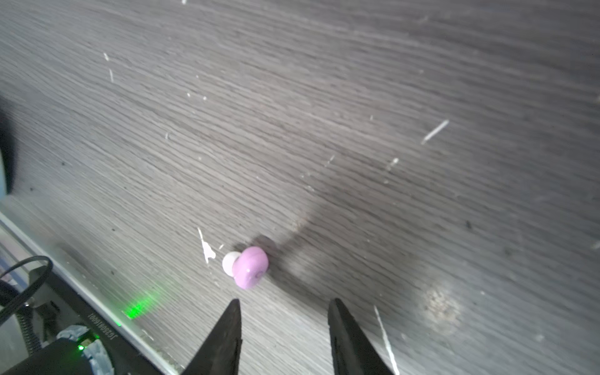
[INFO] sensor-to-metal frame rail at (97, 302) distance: 183 millimeters.
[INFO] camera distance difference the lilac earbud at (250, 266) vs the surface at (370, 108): 21 millimeters.
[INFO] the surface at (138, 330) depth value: 170 millimeters.
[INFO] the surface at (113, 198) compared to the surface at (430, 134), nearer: The surface at (430, 134).
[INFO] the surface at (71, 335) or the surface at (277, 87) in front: The surface at (277, 87).
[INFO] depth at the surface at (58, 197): 180 millimeters.
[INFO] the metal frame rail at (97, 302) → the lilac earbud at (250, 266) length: 176 millimeters.
